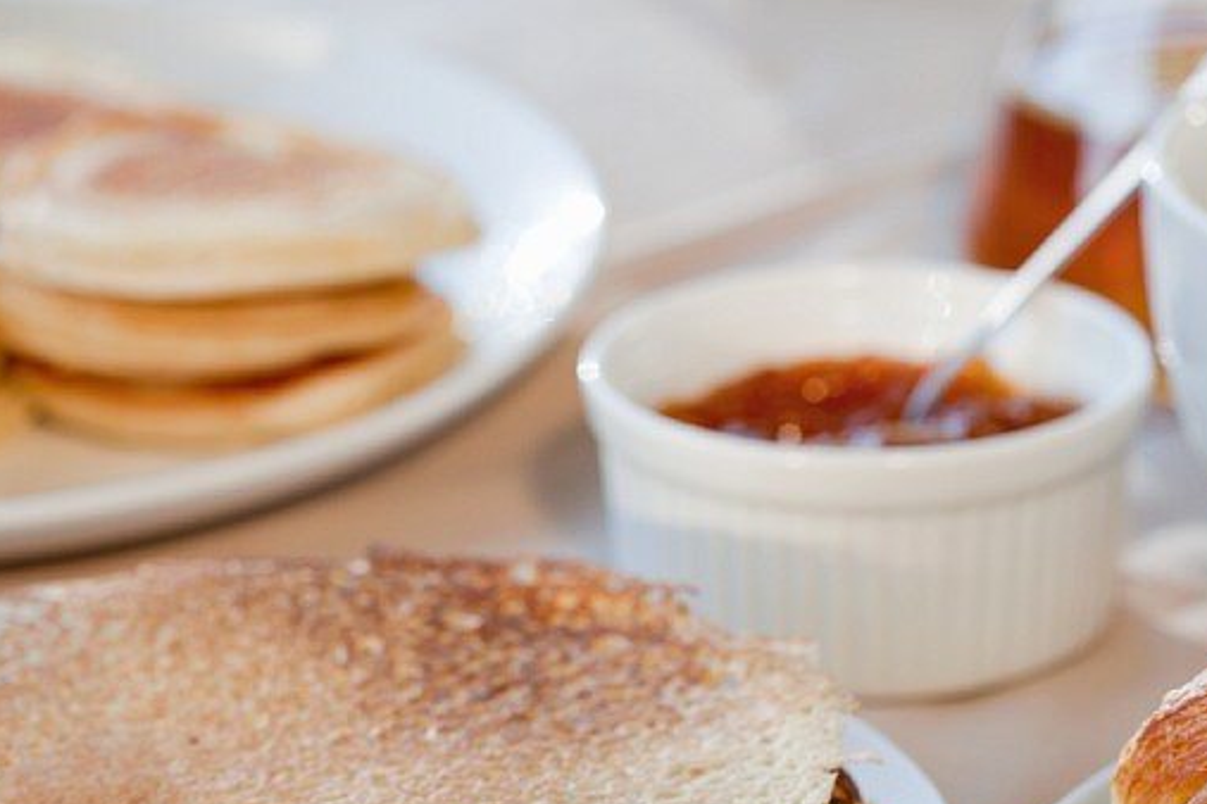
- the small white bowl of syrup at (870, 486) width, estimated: 9.2 cm
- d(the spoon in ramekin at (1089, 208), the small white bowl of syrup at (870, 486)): 9.8 cm
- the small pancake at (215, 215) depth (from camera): 79.2 cm
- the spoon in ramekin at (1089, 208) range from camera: 77.1 cm
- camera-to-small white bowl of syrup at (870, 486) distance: 70.0 cm
